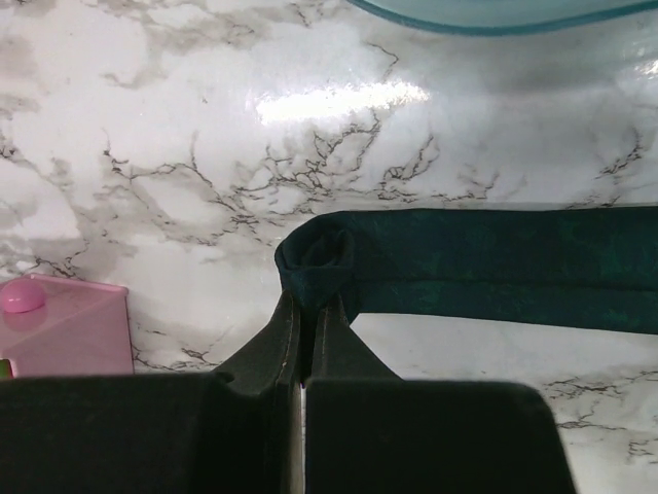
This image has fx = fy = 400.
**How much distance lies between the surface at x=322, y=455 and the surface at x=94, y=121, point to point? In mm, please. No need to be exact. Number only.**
237

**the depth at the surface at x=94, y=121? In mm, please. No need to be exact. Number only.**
212

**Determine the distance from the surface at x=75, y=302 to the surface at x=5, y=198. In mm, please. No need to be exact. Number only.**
86

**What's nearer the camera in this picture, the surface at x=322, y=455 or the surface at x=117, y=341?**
surface at x=322, y=455

